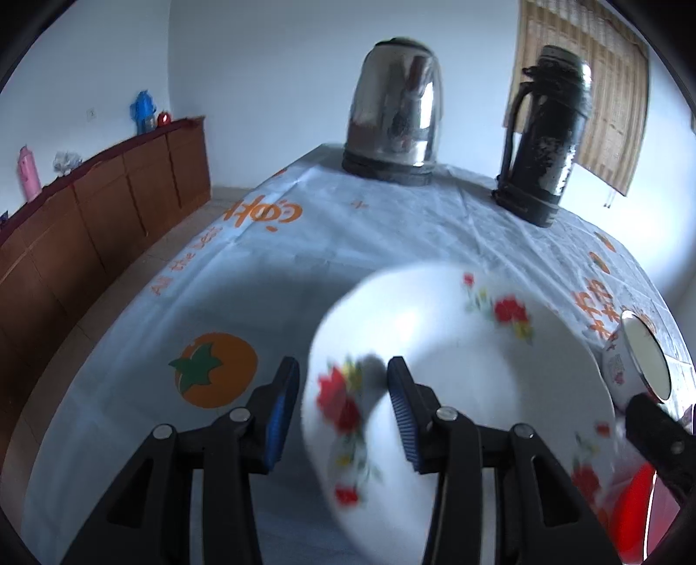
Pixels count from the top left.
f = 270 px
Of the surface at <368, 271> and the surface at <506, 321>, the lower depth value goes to the surface at <506, 321>.
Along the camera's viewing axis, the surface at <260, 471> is 2.4 inches out.
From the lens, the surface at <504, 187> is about 14.3 inches away.
